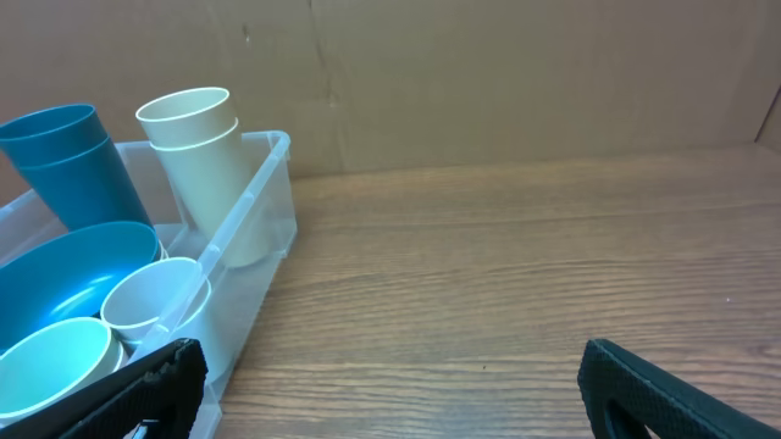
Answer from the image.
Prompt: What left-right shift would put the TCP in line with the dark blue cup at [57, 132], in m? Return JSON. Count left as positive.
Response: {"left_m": 0.321}

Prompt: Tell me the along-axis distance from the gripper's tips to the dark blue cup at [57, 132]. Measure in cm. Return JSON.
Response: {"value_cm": 30.6}

